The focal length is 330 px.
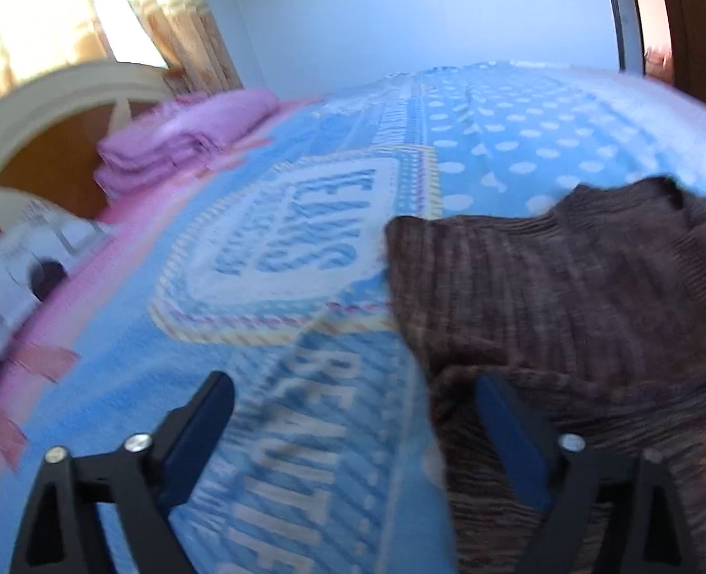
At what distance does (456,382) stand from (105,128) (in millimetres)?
1205

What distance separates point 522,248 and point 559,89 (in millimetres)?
632

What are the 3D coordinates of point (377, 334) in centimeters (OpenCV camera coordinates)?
(1.4, 2.8, 18.8)

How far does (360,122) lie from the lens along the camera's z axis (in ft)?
1.809

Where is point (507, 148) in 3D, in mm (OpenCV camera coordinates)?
(190, -169, 341)

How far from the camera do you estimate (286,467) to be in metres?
0.140

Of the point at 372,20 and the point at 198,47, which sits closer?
the point at 198,47

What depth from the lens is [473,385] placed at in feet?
0.410

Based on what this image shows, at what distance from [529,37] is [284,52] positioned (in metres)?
1.577

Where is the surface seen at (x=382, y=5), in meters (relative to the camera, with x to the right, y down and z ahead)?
(0.180, -1.695, 1.416)

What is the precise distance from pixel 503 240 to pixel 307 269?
151 mm

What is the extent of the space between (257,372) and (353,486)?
0.306 ft

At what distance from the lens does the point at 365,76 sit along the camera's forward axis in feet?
5.783

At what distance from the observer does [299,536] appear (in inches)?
4.41

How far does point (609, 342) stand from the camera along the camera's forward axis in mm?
134

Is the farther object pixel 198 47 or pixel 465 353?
pixel 198 47

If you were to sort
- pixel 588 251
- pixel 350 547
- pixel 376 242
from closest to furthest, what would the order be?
pixel 350 547
pixel 588 251
pixel 376 242

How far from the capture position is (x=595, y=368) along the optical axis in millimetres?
125

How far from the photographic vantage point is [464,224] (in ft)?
0.755

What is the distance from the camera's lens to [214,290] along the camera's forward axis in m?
0.272

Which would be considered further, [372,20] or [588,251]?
[372,20]

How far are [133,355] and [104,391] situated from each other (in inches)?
1.67

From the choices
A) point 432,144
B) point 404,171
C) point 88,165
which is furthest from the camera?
point 88,165
